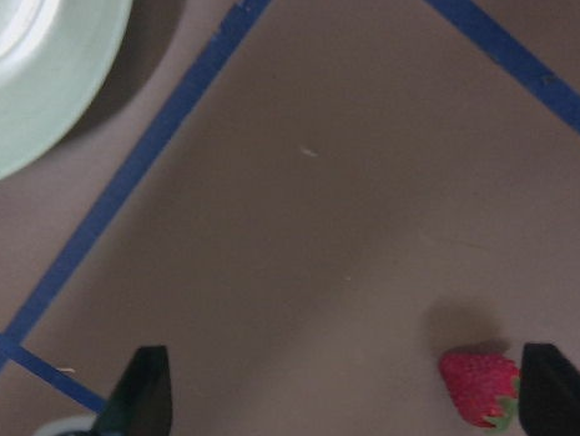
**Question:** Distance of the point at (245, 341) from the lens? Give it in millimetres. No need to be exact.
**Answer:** Maybe 261 millimetres.

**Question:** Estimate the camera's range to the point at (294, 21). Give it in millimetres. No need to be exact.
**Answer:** Around 207 millimetres.

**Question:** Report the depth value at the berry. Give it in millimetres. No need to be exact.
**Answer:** The camera is 233 millimetres from the berry.

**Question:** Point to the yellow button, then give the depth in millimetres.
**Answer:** I can't see the yellow button here.

